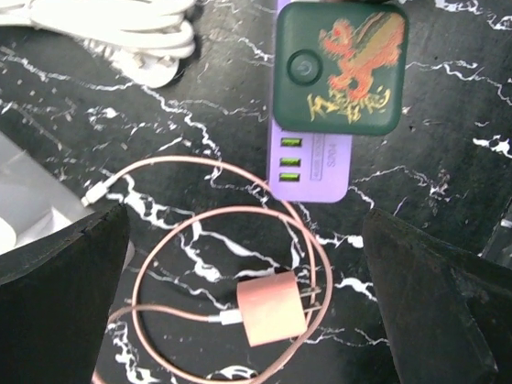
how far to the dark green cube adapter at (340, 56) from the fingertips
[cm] The dark green cube adapter at (340, 56) is 8 cm away.
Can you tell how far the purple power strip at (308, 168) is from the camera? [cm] Depth: 24 cm.
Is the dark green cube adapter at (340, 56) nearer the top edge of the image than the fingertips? Yes.
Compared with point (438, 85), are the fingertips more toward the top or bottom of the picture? The fingertips are nearer the bottom of the picture than point (438, 85).
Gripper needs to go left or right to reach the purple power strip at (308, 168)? Right.
